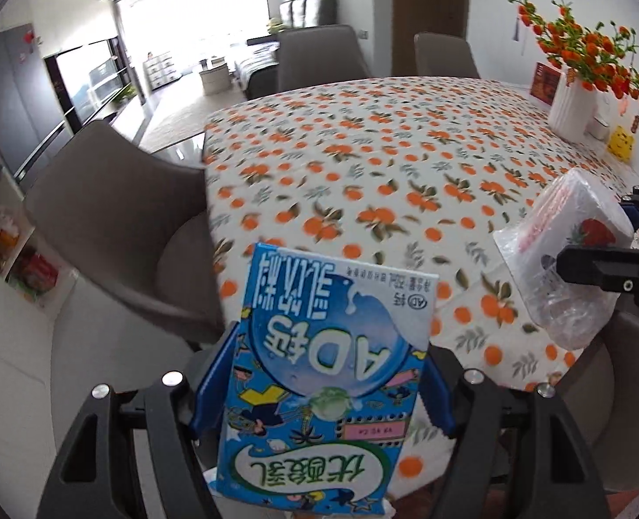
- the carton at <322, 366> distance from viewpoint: 0.080 m
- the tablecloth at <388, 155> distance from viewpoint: 0.395 m
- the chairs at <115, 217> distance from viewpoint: 0.514 m
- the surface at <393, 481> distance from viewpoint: 0.154 m
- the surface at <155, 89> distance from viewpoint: 4.063 m
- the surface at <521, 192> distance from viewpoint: 0.332 m
